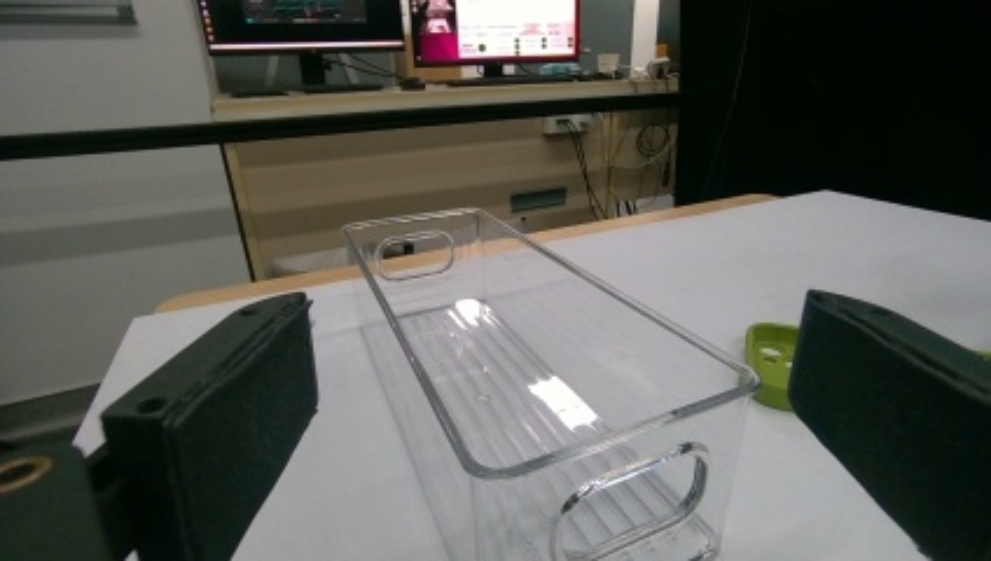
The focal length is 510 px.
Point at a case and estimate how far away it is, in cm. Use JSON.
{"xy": [569, 405], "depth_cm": 27.2}
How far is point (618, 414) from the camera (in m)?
0.242
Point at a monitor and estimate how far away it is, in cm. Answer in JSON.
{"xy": [489, 33], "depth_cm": 180.5}
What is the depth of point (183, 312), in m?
0.396
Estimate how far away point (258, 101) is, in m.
1.292
